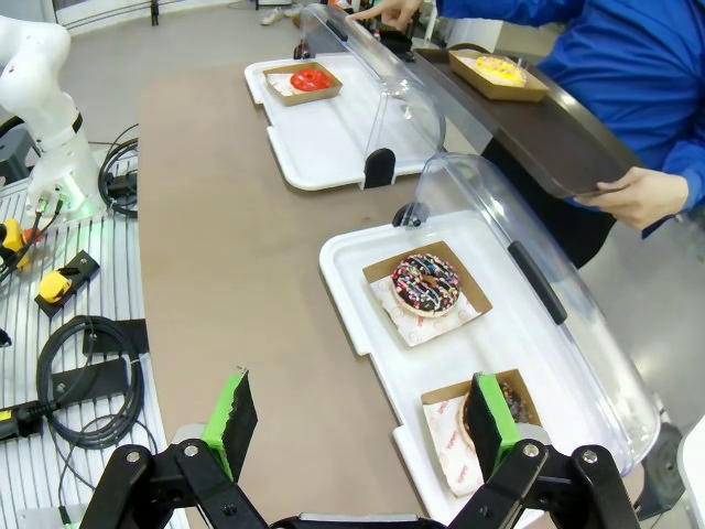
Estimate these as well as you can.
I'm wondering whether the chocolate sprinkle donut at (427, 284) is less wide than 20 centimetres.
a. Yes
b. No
a
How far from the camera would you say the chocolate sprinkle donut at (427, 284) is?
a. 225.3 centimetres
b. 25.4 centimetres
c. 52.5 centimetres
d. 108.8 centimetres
c
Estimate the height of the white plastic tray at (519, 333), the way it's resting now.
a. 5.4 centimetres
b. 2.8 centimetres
b
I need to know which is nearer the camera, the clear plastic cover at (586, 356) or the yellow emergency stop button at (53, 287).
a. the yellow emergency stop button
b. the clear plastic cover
b
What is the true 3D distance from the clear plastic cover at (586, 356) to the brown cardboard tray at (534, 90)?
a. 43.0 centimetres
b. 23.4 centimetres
a
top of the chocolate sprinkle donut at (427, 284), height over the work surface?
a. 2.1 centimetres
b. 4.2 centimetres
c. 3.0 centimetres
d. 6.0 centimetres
b
